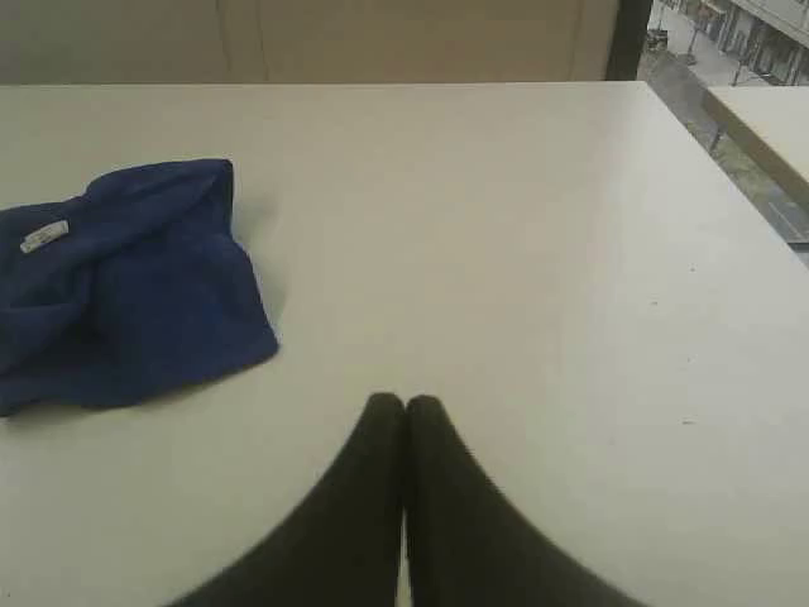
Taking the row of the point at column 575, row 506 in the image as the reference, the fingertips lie above it.
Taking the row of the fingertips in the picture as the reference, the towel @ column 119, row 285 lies above it.
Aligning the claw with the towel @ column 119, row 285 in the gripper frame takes 0.158 m to the left and 0.057 m down.
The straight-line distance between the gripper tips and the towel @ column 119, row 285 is 0.286 m.
